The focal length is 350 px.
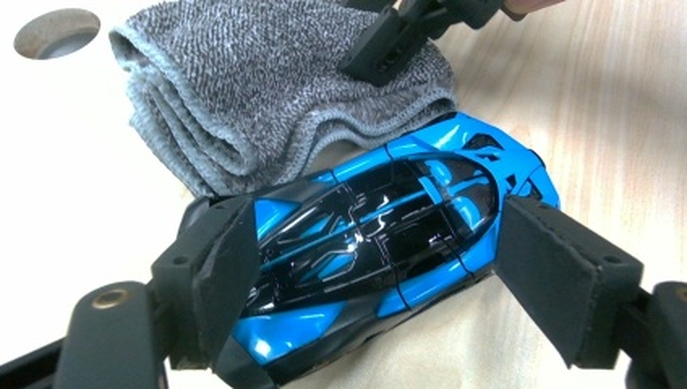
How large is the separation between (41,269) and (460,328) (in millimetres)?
174

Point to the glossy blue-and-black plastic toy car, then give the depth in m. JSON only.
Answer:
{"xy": [381, 243], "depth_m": 0.119}

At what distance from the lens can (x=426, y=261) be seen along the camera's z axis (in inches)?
4.76

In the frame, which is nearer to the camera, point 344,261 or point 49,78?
point 344,261

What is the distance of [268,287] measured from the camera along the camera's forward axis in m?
0.104

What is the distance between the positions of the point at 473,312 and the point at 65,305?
16.3cm

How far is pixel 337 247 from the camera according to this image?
11.8 cm

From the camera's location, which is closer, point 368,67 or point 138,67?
point 138,67

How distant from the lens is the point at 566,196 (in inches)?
6.47

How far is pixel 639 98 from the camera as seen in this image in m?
0.194

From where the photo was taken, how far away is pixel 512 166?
0.455ft

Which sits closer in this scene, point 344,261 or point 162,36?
point 344,261

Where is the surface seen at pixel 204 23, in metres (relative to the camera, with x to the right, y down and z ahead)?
(-0.056, -0.069, 0.142)

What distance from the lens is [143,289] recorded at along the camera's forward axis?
2.46 inches

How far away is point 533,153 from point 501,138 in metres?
0.014

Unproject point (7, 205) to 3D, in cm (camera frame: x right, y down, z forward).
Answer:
(-15.4, 0.5, 16.0)

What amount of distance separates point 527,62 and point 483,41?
2.9cm

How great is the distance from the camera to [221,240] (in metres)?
0.073
